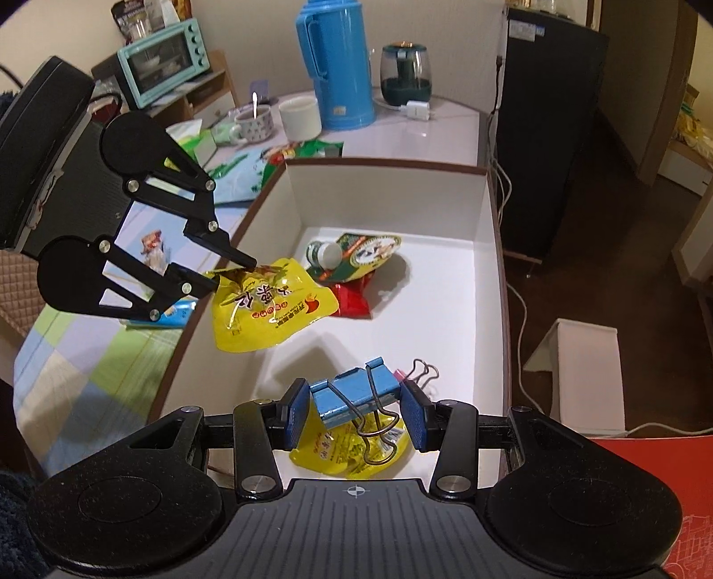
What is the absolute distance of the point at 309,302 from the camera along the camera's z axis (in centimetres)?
21.1

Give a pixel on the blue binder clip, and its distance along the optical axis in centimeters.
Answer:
(357, 394), 14.2 centimeters

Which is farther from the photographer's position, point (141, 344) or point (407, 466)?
point (141, 344)

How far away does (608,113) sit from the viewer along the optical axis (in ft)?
6.62

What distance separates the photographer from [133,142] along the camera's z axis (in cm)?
14.8

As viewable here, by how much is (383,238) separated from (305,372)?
0.18 metres

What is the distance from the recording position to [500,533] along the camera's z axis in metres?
0.04

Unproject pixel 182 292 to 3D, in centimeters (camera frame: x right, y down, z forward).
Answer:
(-10.9, -1.0, 19.3)

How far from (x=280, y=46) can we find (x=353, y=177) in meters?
1.21

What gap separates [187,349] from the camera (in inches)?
9.54

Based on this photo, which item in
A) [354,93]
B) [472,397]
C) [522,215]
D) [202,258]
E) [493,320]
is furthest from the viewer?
[522,215]

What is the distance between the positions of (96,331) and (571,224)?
1.91 m

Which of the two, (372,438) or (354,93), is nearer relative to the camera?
(372,438)

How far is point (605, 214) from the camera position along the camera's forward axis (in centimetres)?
148.5

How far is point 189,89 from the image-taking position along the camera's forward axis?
1037mm

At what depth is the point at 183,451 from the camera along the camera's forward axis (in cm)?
6.2

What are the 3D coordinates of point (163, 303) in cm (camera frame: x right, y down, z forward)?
(-12.0, -0.3, 18.6)

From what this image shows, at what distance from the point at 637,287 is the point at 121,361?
1898 mm
